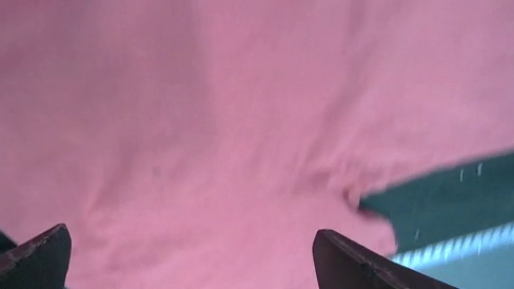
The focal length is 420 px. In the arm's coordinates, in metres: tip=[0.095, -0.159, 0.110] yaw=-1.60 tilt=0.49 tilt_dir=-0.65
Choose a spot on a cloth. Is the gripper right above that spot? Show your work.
Cloth: pixel (195, 98)
Where the gripper would land: (144, 140)
Gap right in the picture ≈ 0.029 m
Gap up in the picture ≈ 0.022 m
Picture right, in the arm's axes = (cos(yaw), sin(yaw)) = (cos(-1.60), sin(-1.60)) = (-0.029, -1.000)
Picture up, in the arm's axes = (-sin(yaw), cos(yaw)) = (1.000, -0.029)
Move = gap right × picture right + gap up × picture up = 0.029 × (-0.029, -1.000) + 0.022 × (1.000, -0.029) = (0.021, -0.030) m
Goal = tip + move = (0.095, -0.159) + (0.021, -0.030) = (0.116, -0.189) m
Length of the move = √(0.021² + (-0.030)²) = 0.037 m
Lined up (within 0.02 m)? 0.037 ≥ 0.02, so no
